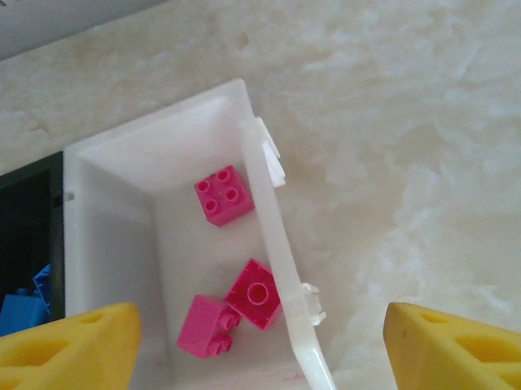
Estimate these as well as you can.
In a left-right mirrored copy of this photo, which side shows the blue lego located at <41, 279>, left or right?
Answer:
Right
From the wrist camera's view, on which side of the gripper, left or right, could another object sit without sharing the blue block located at <24, 312>'s side?
Answer:
Right
If a tag for the gripper must sit beside it facing away from the blue lego located at <41, 279>, should it go on the gripper's left or right side?
Answer:
Right
